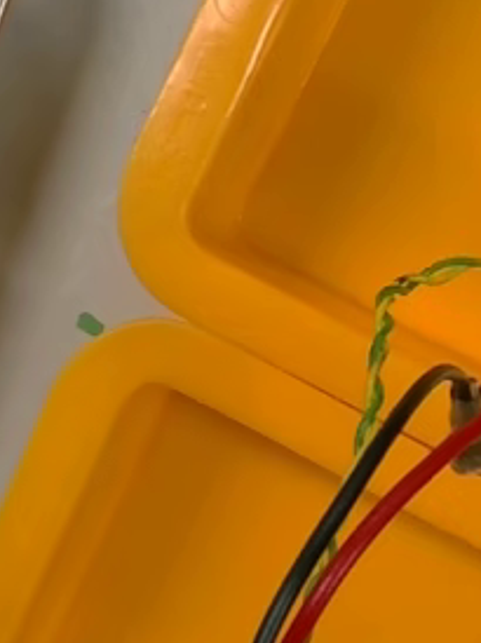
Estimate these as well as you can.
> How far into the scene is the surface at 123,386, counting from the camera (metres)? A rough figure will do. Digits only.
0.21
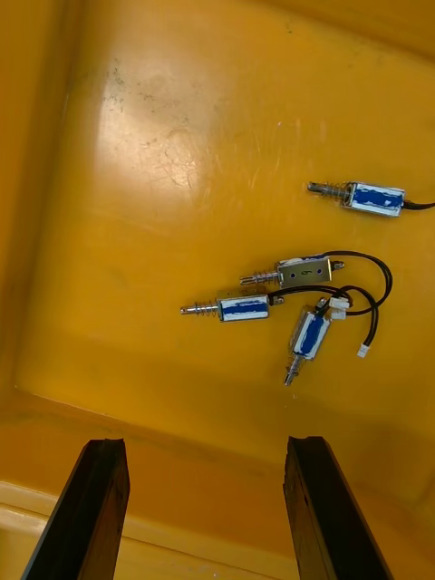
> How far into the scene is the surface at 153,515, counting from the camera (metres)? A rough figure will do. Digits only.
0.19
